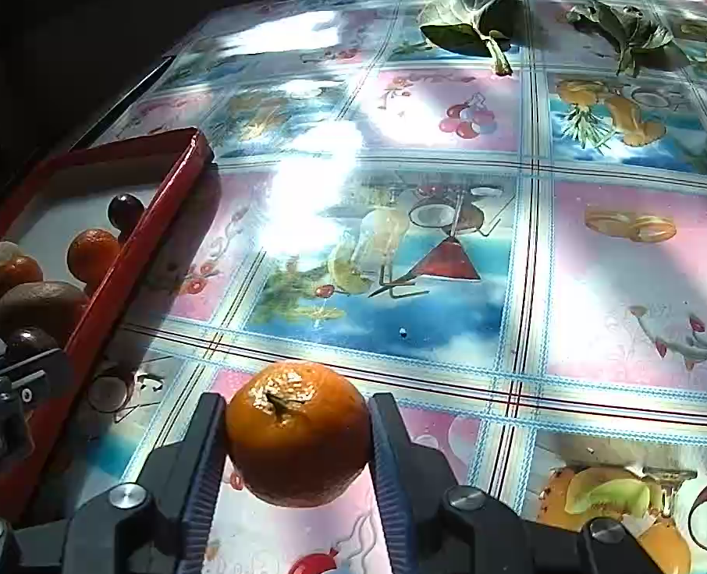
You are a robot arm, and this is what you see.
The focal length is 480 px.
the tray at x=142, y=234 distance from viewpoint	26.0 cm
the flowered tablecloth at x=651, y=280 camera depth	19.7 cm
depth to the surface at x=339, y=3	50.5 cm
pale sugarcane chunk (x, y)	Not found
